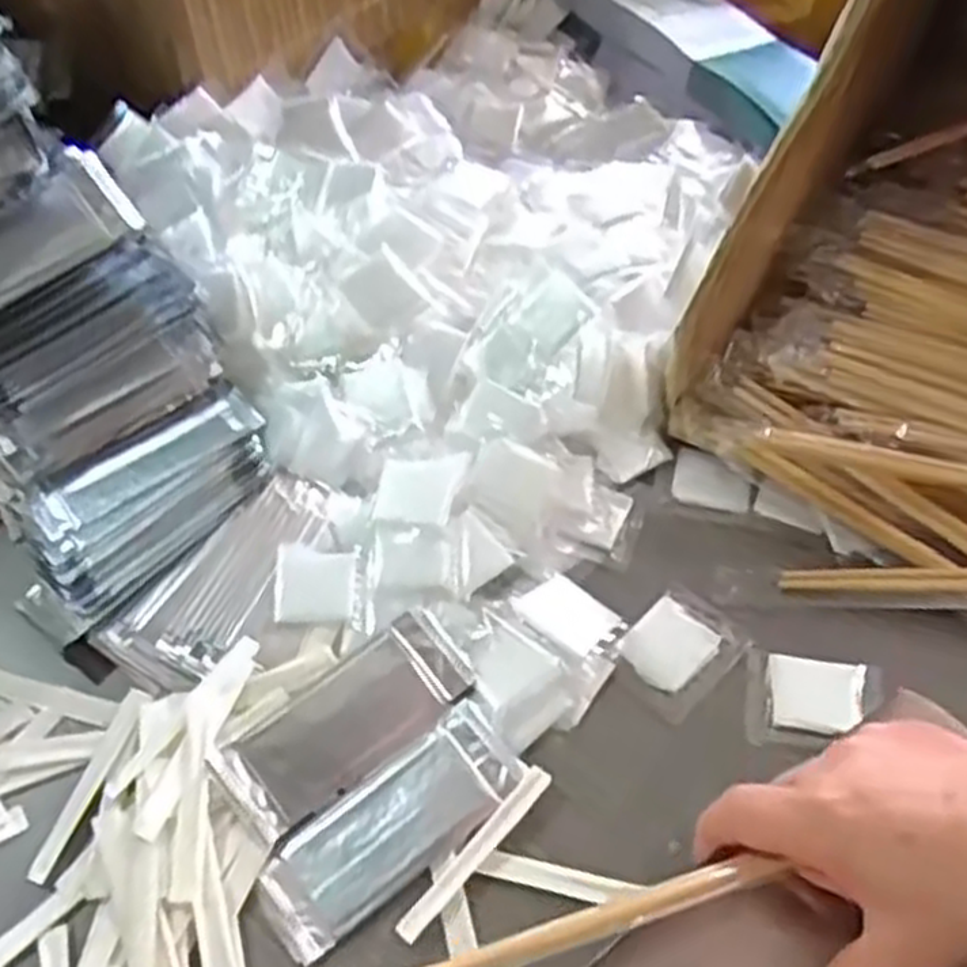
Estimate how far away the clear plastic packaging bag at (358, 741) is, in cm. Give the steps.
Edges: (232, 804), (455, 646)
Physical span ≈ 12.9 cm
Span in the image = √((455 − 232)² + (804 − 646)²) = 273 px
Focal length ≈ 990 px
Distance from the camera = focal length × physical span / span in the image = 990 × 12.9 / 273 = 46.8 cm
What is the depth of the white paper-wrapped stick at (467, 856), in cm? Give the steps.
Edges: (542, 769), (401, 938)
Physical span ≈ 9.7 cm
Span in the image = √((542 − 401)² + (938 − 769)²) = 220 px
Distance from the camera = focal length × physical span / span in the image = 990 × 9.7 / 220 = 43.6 cm
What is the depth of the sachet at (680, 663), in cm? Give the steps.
Edges: (717, 610), (636, 697)
Physical span ≈ 6.0 cm
Span in the image = √((717 − 636)² + (697 − 610)²) = 119 px
Distance from the camera = focal length × physical span / span in the image = 990 × 6.0 / 119 = 49.9 cm
